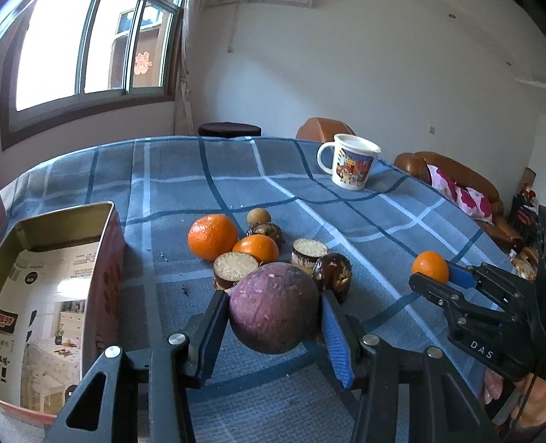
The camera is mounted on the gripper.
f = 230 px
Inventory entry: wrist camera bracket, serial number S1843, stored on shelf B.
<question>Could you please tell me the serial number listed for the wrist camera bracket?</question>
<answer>S1843</answer>
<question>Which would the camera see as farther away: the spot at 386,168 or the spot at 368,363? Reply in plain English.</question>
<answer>The spot at 386,168 is farther.</answer>
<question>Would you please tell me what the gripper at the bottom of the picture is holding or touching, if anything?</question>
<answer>It is holding a large, round, purple fruit between its black fingers.</answer>
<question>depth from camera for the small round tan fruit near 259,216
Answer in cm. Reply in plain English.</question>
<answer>That's 25.1 centimeters.</answer>
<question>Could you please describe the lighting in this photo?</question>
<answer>Bright indoor daylight</answer>
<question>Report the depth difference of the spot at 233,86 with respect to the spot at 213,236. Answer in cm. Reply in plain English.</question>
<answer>by 197.4 centimeters</answer>
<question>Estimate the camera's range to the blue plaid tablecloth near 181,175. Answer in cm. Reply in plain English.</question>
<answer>Around 34.3 centimeters.</answer>
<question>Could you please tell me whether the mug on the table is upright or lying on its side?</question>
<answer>The mug is standing upright.</answer>
